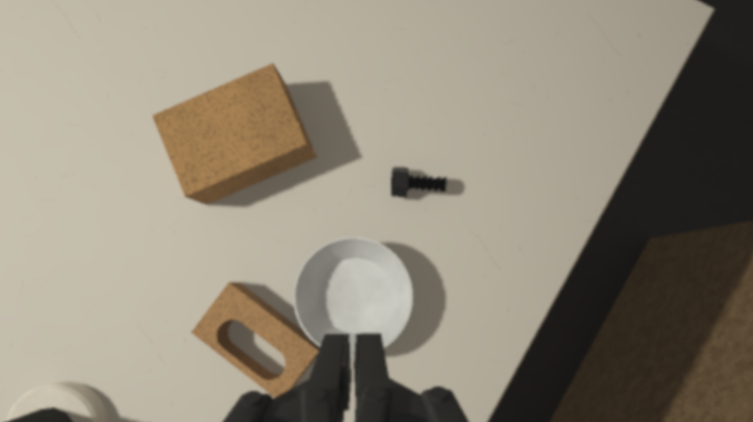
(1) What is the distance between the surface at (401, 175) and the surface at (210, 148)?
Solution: ~17.2 cm
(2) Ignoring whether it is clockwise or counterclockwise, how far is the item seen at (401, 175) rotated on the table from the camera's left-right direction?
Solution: ~4 degrees
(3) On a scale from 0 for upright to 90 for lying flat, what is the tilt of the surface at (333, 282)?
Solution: ~89 degrees
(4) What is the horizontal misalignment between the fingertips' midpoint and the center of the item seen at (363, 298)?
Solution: ~3.3 cm
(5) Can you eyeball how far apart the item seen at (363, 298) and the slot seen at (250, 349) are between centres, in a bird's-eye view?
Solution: ~10.4 cm
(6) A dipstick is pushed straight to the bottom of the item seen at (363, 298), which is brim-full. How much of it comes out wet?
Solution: ~2.8 cm
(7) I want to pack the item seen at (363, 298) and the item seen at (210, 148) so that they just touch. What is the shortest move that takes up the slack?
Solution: ~8.5 cm
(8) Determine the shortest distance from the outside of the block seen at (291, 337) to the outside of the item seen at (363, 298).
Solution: ~0.5 cm
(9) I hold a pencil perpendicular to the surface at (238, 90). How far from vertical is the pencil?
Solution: ~0 degrees
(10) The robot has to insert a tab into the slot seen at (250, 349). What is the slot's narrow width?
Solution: ~2.9 cm
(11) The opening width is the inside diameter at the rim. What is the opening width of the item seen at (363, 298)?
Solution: ~10.4 cm
